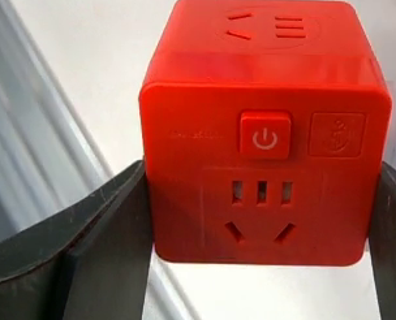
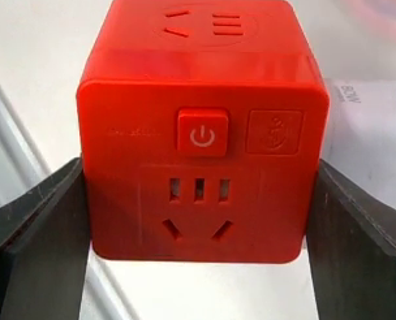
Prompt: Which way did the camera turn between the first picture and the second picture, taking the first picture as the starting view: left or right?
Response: right

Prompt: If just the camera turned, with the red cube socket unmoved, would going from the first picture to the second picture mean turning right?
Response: yes

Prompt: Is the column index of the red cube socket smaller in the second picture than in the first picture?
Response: yes

